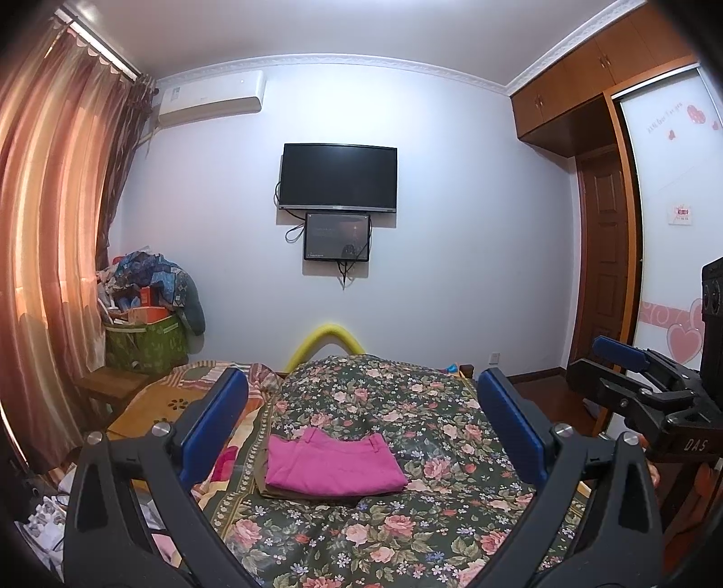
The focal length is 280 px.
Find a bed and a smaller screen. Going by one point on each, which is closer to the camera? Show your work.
Bed: pixel (429, 520), depth ≈ 32.2 cm
Smaller screen: pixel (337, 236), depth ≈ 164.5 cm
Depths: 32.2 < 164.5
Answer: bed
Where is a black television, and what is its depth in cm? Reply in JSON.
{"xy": [338, 177], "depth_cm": 159.9}
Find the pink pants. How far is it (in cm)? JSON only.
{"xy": [332, 466], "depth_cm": 45.9}
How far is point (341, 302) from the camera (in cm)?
177.4
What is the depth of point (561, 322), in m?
2.045
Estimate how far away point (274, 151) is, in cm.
160.6
